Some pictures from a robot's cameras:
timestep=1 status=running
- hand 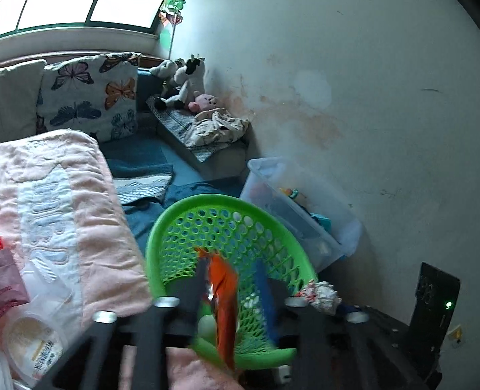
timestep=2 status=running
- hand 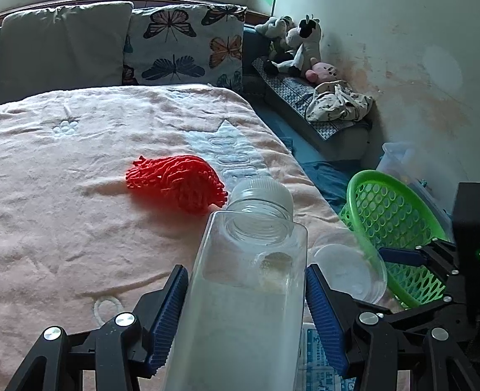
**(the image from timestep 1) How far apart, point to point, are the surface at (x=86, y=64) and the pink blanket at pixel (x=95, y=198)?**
about 0.921 m

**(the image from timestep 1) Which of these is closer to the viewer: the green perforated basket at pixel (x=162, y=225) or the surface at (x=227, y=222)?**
the green perforated basket at pixel (x=162, y=225)

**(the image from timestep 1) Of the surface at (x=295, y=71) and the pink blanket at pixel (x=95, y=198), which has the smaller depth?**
the pink blanket at pixel (x=95, y=198)

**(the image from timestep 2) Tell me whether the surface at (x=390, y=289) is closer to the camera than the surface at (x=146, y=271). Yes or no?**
no

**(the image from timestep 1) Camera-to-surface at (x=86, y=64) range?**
about 0.629 m

